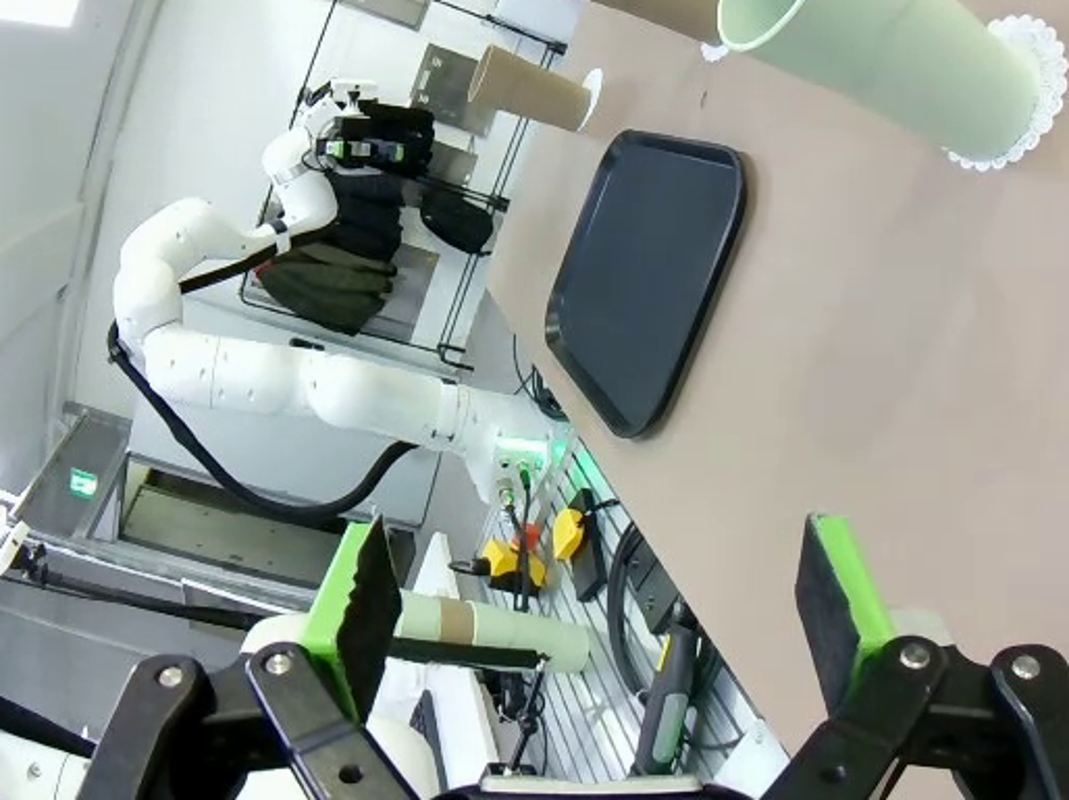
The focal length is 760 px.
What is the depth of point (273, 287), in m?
4.04
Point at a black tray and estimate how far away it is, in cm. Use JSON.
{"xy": [664, 208], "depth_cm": 71.2}
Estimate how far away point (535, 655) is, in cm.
85.1
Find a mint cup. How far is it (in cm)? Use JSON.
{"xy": [820, 1], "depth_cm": 27.6}
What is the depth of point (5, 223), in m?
2.66
